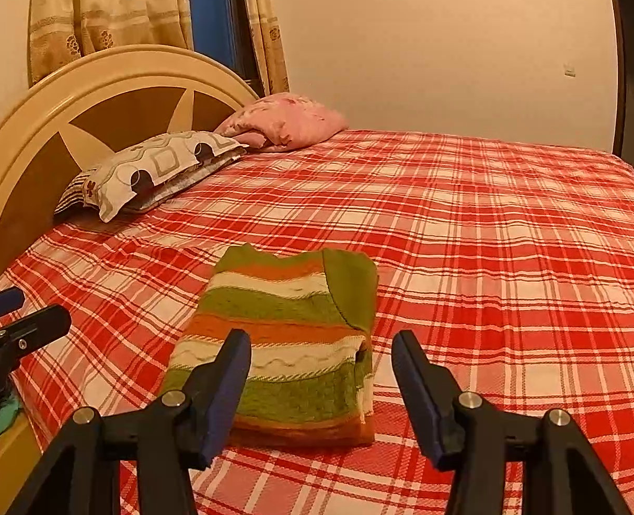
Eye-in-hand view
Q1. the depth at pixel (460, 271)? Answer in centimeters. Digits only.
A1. 45.0

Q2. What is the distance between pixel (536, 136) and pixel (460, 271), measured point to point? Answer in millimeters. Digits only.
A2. 1977

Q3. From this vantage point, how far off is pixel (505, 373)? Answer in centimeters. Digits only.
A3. 27.8

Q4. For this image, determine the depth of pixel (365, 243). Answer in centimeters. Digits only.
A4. 53.6

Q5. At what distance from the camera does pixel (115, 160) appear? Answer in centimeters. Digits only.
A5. 73.5

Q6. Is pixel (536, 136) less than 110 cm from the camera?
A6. nope

